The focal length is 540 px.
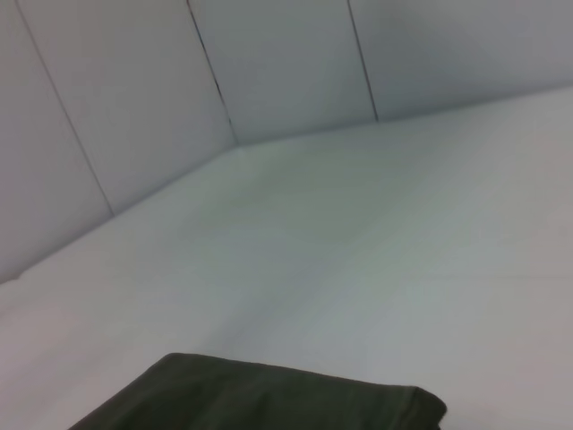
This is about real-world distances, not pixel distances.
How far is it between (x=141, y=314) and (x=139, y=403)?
0.593ft

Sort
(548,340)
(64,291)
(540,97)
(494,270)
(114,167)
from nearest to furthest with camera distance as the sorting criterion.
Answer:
(548,340), (494,270), (64,291), (540,97), (114,167)

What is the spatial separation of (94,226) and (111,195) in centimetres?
6.9

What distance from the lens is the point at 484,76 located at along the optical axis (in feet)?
3.059

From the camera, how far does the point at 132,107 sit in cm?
109.6

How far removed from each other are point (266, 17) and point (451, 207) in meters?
0.691

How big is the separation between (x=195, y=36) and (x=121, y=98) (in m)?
0.263

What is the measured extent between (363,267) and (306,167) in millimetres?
443

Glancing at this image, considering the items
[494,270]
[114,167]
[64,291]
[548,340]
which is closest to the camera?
[548,340]

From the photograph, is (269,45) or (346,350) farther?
(269,45)

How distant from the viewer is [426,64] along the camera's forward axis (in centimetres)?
97.7

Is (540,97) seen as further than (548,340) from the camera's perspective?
Yes

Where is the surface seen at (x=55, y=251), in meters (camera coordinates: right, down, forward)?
(-0.415, 0.061, 0.959)

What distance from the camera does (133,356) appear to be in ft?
1.659

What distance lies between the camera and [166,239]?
2.674ft

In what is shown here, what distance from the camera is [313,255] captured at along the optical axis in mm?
587

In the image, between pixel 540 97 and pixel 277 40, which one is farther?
pixel 277 40

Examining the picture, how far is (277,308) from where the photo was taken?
1.648 feet

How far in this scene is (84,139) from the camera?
39.84 inches

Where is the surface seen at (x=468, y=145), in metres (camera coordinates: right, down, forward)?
(0.251, -0.101, 0.774)

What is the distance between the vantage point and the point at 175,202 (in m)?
1.017

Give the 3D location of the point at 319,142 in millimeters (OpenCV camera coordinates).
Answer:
(55, -148, 1089)

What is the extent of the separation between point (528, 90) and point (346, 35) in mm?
341
